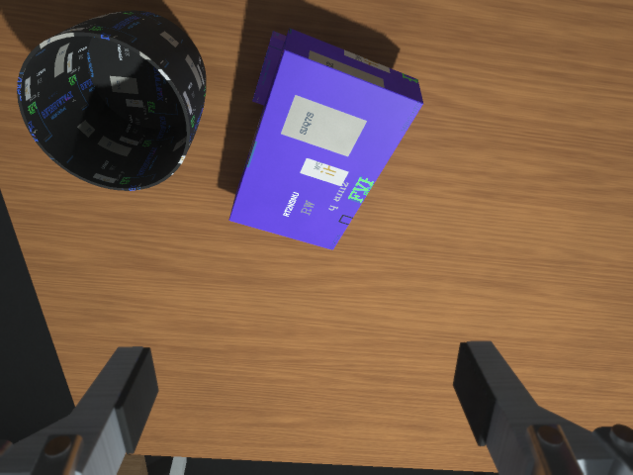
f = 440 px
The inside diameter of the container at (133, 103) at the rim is 9.8 cm.
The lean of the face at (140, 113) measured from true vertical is 90°.
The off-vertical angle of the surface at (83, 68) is 10°.
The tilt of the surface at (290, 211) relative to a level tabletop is 10°.
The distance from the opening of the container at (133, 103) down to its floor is 8.7 cm.
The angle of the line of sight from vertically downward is 38°.
